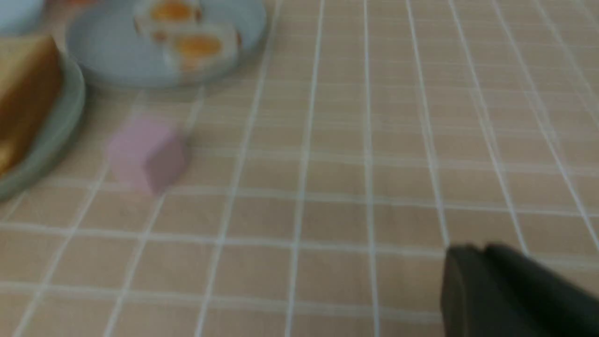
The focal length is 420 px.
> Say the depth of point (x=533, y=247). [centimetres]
26.8 centimetres
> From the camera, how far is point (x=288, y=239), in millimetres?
270 millimetres
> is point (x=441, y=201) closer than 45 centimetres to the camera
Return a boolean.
true
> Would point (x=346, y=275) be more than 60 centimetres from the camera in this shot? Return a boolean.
false
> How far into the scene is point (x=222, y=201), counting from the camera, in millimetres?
292 millimetres
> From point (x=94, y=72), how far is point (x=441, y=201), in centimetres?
31.6 centimetres
